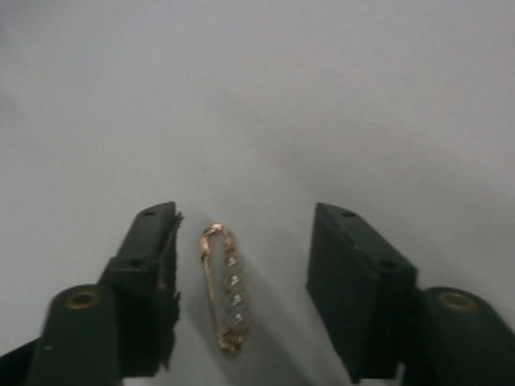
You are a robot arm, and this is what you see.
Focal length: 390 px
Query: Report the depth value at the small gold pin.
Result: 11.9 centimetres
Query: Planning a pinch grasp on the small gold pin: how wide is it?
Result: 1.2 centimetres
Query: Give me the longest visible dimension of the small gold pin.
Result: 4.1 centimetres
